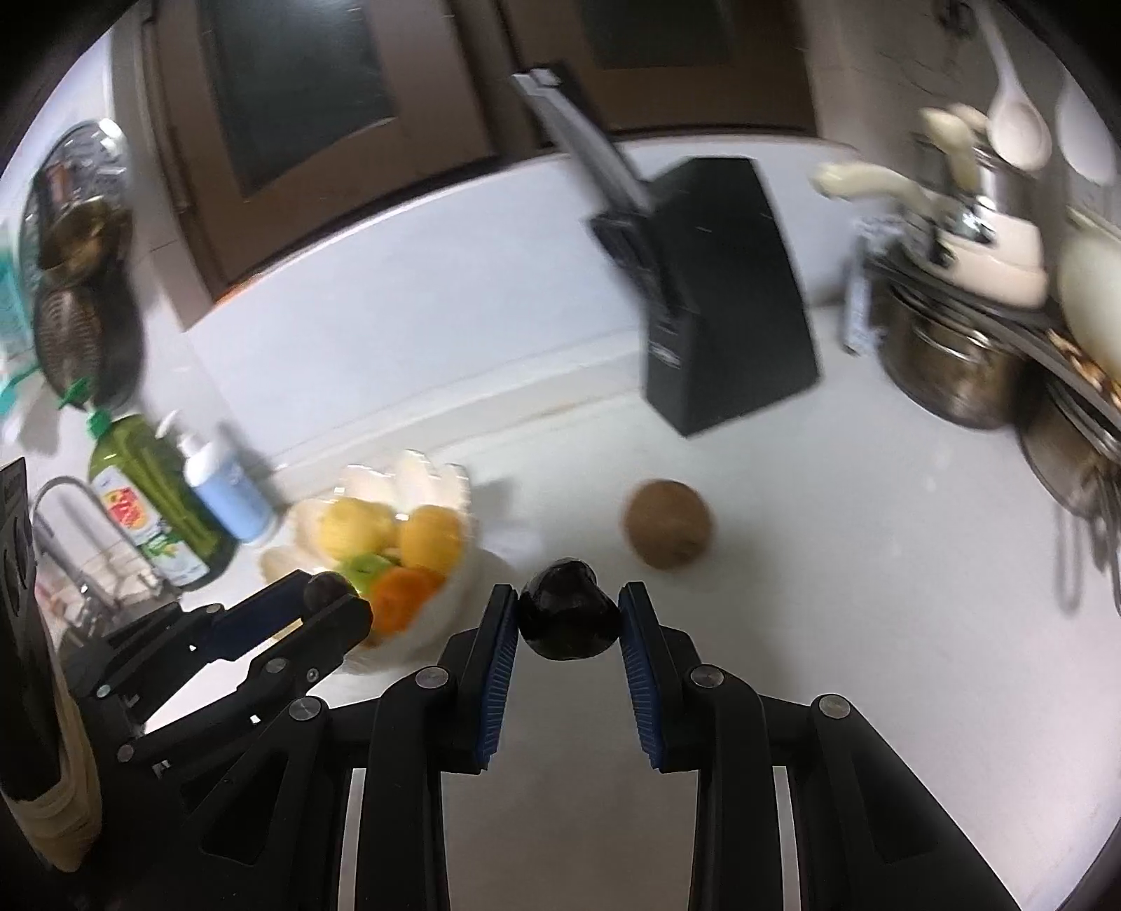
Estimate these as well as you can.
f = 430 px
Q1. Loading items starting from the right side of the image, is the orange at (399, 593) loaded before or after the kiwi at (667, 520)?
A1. After.

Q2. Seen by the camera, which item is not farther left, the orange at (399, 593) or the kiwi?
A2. The kiwi.

